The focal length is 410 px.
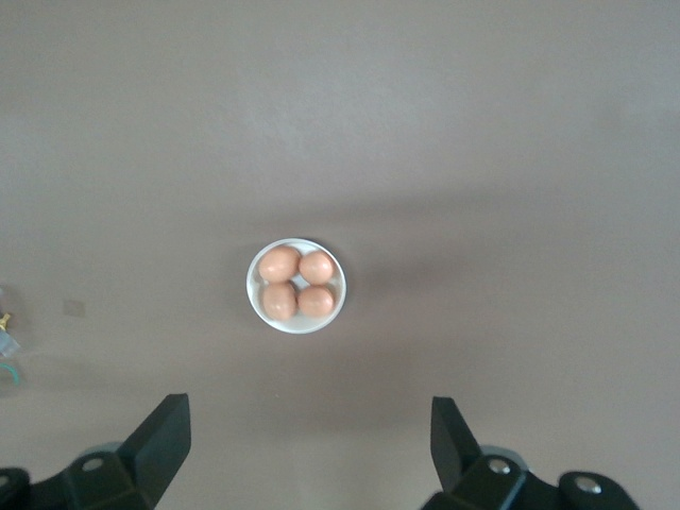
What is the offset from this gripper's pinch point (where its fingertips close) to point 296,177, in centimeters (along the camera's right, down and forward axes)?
(-4.6, -15.8, 34.8)

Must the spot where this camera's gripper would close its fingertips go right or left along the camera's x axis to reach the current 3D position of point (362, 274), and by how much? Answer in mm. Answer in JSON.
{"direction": "right", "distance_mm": 37}

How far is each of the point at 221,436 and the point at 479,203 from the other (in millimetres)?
488

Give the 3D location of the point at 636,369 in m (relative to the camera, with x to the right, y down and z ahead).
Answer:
(0.405, 0.155, 0.560)

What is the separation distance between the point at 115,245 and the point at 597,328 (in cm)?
65.2

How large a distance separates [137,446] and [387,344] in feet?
1.53

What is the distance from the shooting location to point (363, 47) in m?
0.48

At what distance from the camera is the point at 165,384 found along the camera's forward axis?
58.2 cm

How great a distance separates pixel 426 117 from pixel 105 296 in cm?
48.1

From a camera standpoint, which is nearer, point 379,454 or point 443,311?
point 443,311

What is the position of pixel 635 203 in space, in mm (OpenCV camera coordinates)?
(368, -67, 511)

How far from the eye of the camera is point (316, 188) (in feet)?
1.69

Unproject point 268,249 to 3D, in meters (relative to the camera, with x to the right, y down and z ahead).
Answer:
(-0.090, -0.009, 0.496)

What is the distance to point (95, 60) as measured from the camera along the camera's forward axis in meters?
0.48

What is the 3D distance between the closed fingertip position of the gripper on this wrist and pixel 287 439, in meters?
0.49

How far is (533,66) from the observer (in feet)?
1.56

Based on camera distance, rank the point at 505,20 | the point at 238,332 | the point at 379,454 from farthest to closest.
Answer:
the point at 379,454
the point at 238,332
the point at 505,20

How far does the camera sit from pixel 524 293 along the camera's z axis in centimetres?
54.1

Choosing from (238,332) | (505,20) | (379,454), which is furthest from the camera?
(379,454)

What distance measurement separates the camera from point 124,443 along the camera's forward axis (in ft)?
0.38

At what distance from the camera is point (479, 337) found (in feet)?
1.82

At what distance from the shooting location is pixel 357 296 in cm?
54.6

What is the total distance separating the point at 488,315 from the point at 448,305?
5.5 cm

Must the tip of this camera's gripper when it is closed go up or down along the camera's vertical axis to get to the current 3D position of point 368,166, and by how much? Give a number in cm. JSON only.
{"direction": "up", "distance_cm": 17.1}

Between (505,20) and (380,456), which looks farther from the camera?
(380,456)

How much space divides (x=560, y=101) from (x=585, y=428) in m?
0.45
